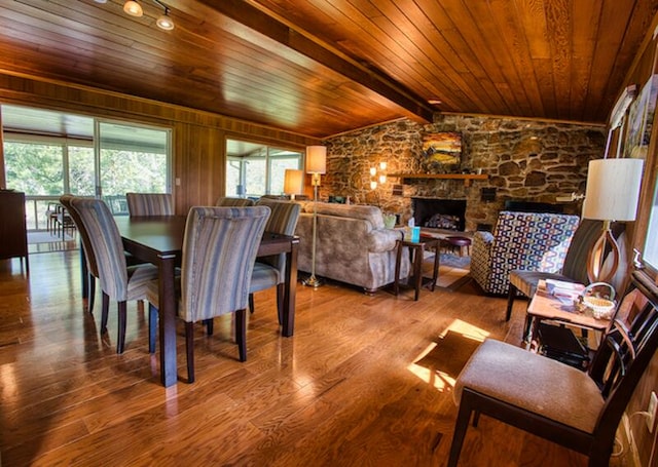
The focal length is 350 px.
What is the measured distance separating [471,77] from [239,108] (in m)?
3.84

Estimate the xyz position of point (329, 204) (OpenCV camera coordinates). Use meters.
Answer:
(0.01, -0.34, 4.05)

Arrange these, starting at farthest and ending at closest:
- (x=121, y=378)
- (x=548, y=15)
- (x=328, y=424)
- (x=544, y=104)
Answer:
(x=544, y=104), (x=548, y=15), (x=121, y=378), (x=328, y=424)

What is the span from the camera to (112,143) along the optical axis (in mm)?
5266

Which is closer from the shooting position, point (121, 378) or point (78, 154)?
point (121, 378)

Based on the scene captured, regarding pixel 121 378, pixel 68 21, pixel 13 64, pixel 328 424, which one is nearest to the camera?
pixel 328 424

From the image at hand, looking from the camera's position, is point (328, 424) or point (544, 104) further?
point (544, 104)

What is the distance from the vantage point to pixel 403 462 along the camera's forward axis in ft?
4.89

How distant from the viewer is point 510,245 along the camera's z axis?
3.59 metres

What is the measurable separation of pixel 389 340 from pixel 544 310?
1142 millimetres

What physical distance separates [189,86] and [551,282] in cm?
516

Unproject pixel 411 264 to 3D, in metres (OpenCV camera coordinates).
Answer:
(1.06, 0.40, 4.45)

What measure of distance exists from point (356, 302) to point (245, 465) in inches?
85.6

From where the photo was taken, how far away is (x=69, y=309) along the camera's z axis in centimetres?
298

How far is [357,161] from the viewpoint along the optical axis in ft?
27.6

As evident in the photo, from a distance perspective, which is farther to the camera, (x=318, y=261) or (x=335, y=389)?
(x=318, y=261)

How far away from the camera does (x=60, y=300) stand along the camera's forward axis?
3.19 meters

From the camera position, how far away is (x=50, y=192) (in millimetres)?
7719

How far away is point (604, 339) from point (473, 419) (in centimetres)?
72

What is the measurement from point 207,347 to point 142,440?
91 cm

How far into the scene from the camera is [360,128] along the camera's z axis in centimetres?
830

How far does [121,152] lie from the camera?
538 cm

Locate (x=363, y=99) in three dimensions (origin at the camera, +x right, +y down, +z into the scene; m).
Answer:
(0.62, -2.43, 6.27)
